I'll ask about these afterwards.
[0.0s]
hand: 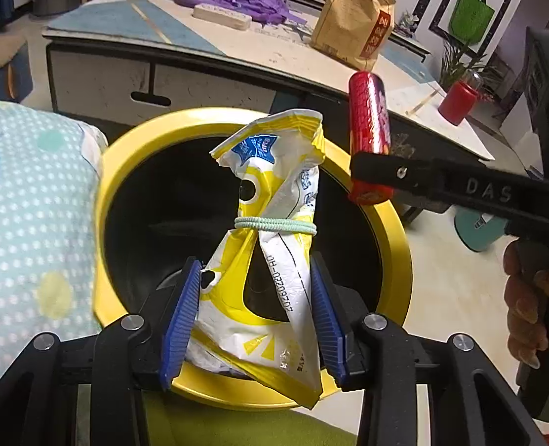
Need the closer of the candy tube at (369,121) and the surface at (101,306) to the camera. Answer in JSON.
{"answer": "surface at (101,306)"}

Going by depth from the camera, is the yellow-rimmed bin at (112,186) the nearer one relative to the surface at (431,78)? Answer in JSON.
{"answer": true}

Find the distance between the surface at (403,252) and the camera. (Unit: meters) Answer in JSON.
{"answer_m": 0.244}

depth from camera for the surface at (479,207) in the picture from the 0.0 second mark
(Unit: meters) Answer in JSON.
{"answer_m": 0.102}

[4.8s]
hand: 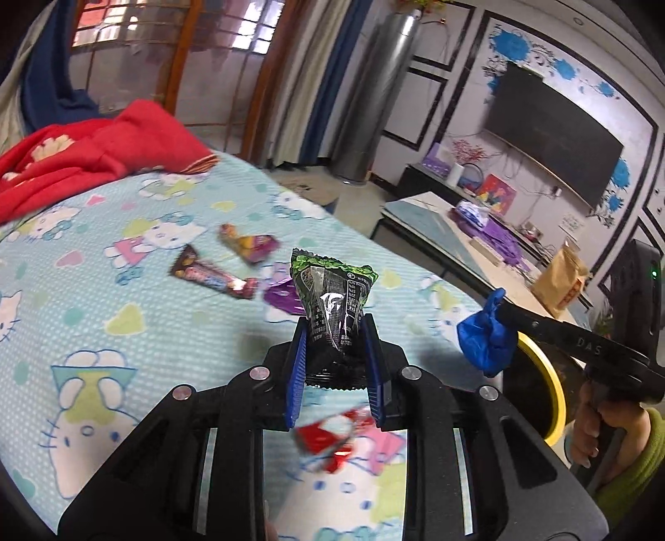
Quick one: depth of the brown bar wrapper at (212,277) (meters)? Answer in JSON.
{"answer_m": 0.205}

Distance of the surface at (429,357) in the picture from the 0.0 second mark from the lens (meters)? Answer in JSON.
{"answer_m": 0.070}

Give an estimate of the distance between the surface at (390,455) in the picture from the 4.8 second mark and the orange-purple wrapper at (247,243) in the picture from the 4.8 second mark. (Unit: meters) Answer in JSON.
{"answer_m": 0.226}

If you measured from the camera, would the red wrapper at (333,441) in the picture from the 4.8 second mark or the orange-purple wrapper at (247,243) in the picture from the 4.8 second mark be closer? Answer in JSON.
{"answer": "red wrapper"}

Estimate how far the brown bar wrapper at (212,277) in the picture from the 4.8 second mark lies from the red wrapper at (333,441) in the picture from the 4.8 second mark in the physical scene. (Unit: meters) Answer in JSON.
{"answer_m": 0.162}

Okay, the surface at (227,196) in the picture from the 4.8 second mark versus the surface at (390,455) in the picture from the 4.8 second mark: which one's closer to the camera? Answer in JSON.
{"answer": "surface at (390,455) in the picture from the 4.8 second mark"}

